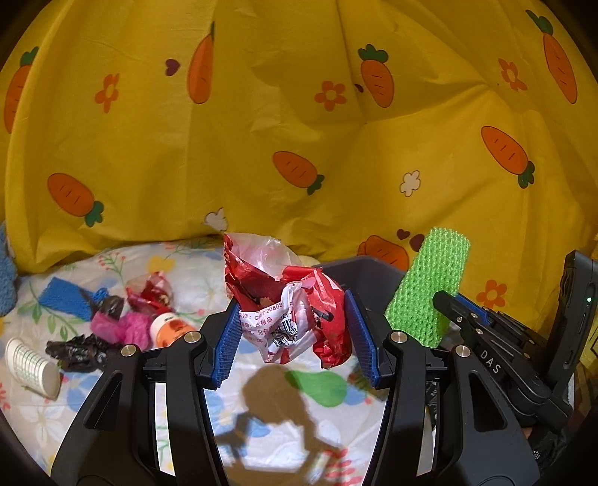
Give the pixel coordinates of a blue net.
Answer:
(65, 299)

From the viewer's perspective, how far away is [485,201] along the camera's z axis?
0.375 meters

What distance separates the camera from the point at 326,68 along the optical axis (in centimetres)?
41.9

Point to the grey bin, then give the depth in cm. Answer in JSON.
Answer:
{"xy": [370, 273], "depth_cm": 51.1}

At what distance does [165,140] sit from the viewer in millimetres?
316

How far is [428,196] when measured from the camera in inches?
18.57

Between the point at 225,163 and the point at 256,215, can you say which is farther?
the point at 256,215

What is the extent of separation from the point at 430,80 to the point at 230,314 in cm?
56.9

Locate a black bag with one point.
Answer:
(80,351)

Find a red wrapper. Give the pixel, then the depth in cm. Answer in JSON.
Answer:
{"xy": [151, 295], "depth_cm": 27.7}

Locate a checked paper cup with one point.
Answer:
(32,368)

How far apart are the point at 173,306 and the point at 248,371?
0.165m

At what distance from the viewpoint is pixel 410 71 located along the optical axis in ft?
1.166

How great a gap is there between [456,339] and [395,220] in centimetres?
33.4

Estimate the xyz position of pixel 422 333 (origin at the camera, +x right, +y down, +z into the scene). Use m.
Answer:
(0.116, 0.087, 0.173)

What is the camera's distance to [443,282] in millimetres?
177

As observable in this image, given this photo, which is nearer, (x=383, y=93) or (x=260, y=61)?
(x=260, y=61)

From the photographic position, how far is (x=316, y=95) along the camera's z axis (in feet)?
1.549

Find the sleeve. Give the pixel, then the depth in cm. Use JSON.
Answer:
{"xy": [430, 292], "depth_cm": 18.1}

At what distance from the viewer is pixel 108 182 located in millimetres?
334

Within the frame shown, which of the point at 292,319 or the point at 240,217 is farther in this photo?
the point at 240,217

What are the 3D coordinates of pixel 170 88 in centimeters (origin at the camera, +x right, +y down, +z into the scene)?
(-20.5, -24.5, 26.9)

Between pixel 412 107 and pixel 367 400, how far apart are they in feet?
2.008
